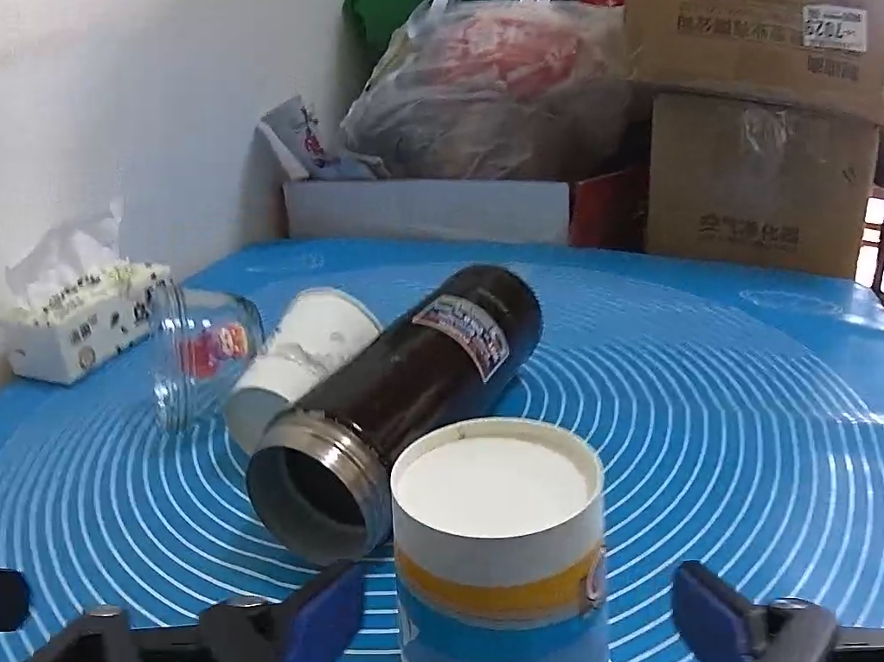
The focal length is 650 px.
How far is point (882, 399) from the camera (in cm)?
36.4
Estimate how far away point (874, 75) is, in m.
0.447
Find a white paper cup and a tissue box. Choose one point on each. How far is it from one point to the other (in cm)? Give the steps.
White paper cup: at (495, 500), depth ≈ 14.4 cm
Tissue box: at (91, 321), depth ≈ 39.0 cm
Difference across the image ≈ 32.8 cm
Depth difference = 39.0 - 14.4 = 24.6 cm
Total distance = √(difference across the image² + depth difference²) = √(32.8² + 24.6²) = 41.0 cm
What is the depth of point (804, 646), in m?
0.081
